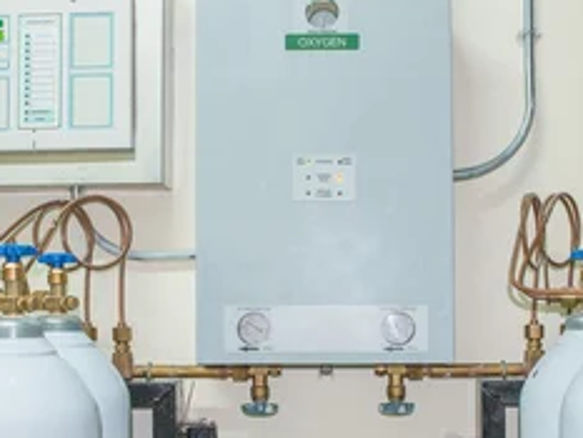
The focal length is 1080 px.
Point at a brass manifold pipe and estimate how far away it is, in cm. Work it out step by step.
Pixel: (276, 371)
Opposite edges: (126, 376), (526, 371)
Size in the image = sqrt((526 - 126)^2 + (376 - 371)^2) = 400 px
Actual size ≈ 57.8 cm
Distance = focal length * actual size / size in the image = 1080 * 57.8 / 400 = 156.1 cm
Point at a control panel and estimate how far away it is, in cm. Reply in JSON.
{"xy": [18, 73], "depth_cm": 158.1}
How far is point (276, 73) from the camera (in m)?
1.501
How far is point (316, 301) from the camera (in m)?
1.485
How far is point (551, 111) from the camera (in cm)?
164.6
